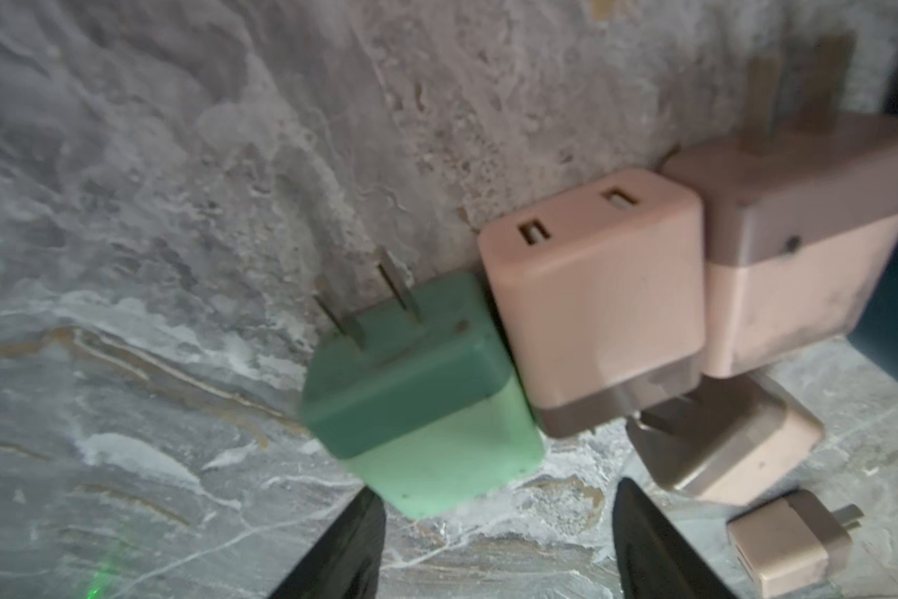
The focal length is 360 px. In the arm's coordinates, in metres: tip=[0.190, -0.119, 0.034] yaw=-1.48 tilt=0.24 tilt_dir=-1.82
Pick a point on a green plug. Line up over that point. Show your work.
Green plug: at (422, 392)
Going straight down, the gripper lands at: (483, 423)
Offset right in the picture ≈ -0.015 m
Offset up in the picture ≈ 0.043 m
Picture right, in the arm's axes = (cos(yaw), sin(yaw)) = (cos(-1.48), sin(-1.48)) = (0.091, -0.996)
Picture up, in the arm's axes = (-sin(yaw), cos(yaw)) = (0.996, 0.091)
Move = offset right · picture right + offset up · picture up = -0.015 · (0.091, -0.996) + 0.043 · (0.996, 0.091) = (0.041, 0.019) m
Goal = tip + move = (0.190, -0.119) + (0.041, 0.019) = (0.231, -0.100) m
Length of the move = √(0.041² + 0.019²) = 0.045 m
Already lined up (within 0.02 m)? 0.045 ≥ 0.02, so no
